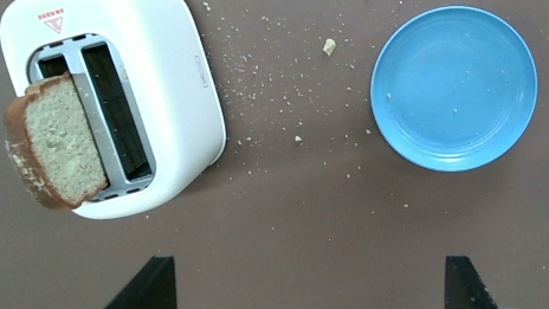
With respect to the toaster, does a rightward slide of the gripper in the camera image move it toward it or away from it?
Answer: Away from it.
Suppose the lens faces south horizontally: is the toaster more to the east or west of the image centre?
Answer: East.
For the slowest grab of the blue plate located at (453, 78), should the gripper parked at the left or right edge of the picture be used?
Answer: Left.
